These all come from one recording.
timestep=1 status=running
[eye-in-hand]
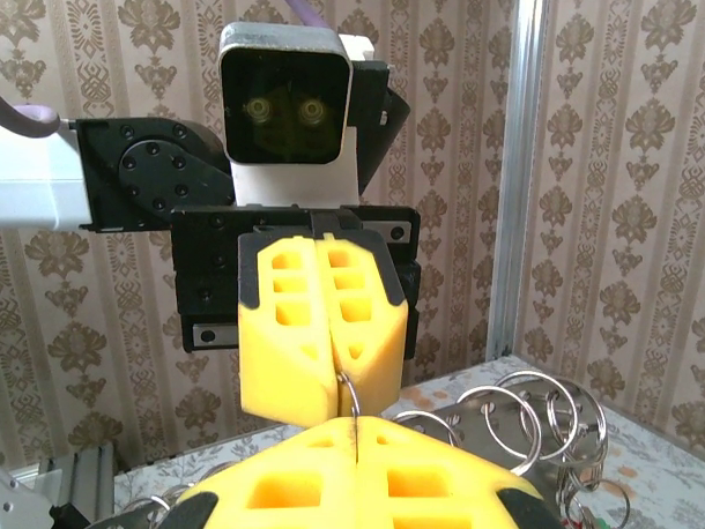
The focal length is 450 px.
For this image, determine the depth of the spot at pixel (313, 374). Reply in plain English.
The spot at pixel (313, 374) appears at a camera distance of 11.2 cm.
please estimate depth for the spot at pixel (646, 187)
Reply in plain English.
Relative to the camera, the spot at pixel (646, 187) sits at a depth of 65.8 cm.
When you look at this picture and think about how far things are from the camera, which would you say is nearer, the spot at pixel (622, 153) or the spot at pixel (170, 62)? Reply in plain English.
Of the spot at pixel (622, 153) and the spot at pixel (170, 62), the camera is closer to the spot at pixel (170, 62).
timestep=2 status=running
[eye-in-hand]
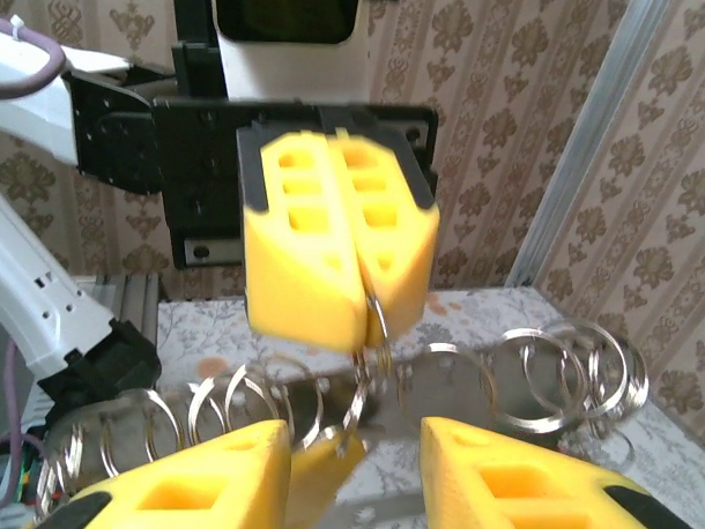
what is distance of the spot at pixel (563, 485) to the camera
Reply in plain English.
The spot at pixel (563, 485) lies at roughly 6.4 cm from the camera.
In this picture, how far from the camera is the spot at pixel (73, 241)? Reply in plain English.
Measured from the camera, the spot at pixel (73, 241) is 65.2 cm away.
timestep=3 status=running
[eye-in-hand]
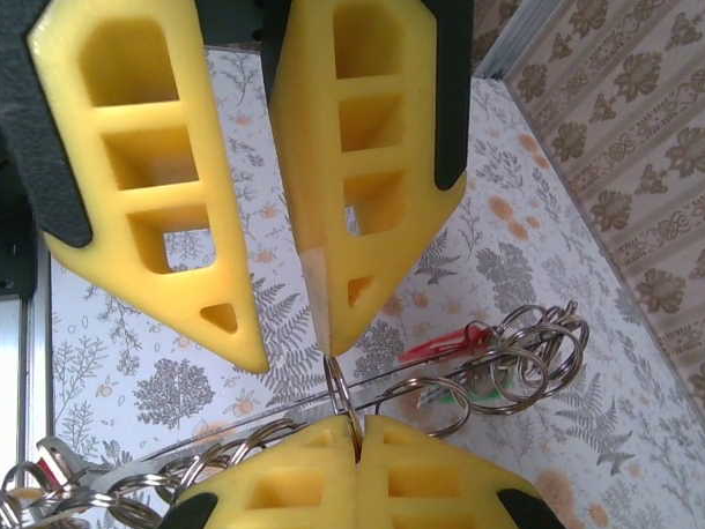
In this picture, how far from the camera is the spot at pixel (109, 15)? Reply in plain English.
The range from the camera to the spot at pixel (109, 15) is 5.5 cm.
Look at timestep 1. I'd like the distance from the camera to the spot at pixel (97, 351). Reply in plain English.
In camera coordinates, the spot at pixel (97, 351) has a depth of 60.4 cm.
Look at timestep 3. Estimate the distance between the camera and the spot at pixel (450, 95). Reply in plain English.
Judging by eye, the spot at pixel (450, 95) is 7.2 cm from the camera.
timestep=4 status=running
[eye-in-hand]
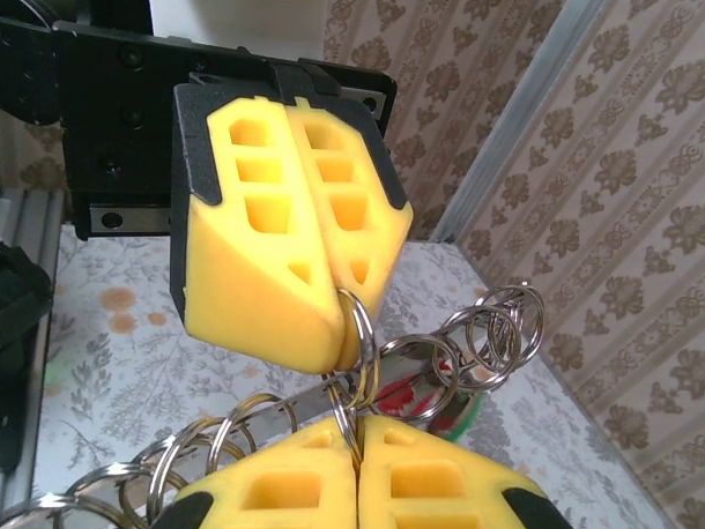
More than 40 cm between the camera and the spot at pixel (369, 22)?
Yes.
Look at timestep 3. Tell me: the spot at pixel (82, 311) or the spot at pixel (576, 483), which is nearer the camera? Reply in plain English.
Out of the spot at pixel (82, 311) and the spot at pixel (576, 483), closest to the camera is the spot at pixel (82, 311).
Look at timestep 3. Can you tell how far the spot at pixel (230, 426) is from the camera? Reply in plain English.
Along the camera's viewing axis, the spot at pixel (230, 426) is 38.1 cm out.
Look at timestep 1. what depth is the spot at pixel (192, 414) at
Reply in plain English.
Seen from the camera, the spot at pixel (192, 414) lies at a depth of 68.9 cm.
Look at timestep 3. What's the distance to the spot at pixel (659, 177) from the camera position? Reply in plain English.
The estimated depth of the spot at pixel (659, 177) from the camera is 63.8 cm.
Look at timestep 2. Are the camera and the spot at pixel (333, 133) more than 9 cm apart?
Yes.
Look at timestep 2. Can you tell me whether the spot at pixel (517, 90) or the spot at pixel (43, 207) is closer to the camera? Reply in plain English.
Between the spot at pixel (517, 90) and the spot at pixel (43, 207), the one that comes first in depth is the spot at pixel (43, 207).
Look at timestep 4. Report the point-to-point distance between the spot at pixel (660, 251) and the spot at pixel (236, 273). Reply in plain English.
A string stretched from the spot at pixel (660, 251) to the spot at pixel (236, 273) would measure 72.8 cm.
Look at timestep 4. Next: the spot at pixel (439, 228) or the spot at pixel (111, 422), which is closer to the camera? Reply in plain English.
Between the spot at pixel (439, 228) and the spot at pixel (111, 422), the lens is nearest to the spot at pixel (111, 422).
